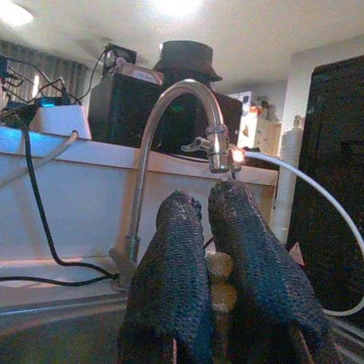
Question: please estimate depth for the surface at (317, 269)
(Unit: mm) A rough figure will do. Answer in JSON.
Answer: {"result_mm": 561}

Question: How far would I have to move to get from the faucet near (218, 144) to the surface at (25, 231) in a straight line, in mm? A rough figure will do. Answer in JSON.
Answer: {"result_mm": 327}

Question: camera to the faucet near (218, 144) distance pls
(Unit: mm) A rough figure will do. Answer in JSON.
Answer: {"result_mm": 347}

Question: Which has the larger depth value, the surface at (311, 226) or the surface at (174, 92)? Answer in JSON.
Answer: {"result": "surface at (311, 226)"}

Question: Find the depth of the surface at (339, 309). (Unit: mm) A rough figure will do. Answer in JSON.
Answer: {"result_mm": 519}

Question: Tell me how far into the scene the surface at (89, 219) sits, measured from the camera. (Unit: mm) A rough figure will do. Answer in JSON.
Answer: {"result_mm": 519}

Question: depth from camera for the surface at (81, 161)
(Unit: mm) A rough figure will do. Answer in JSON.
Answer: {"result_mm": 482}

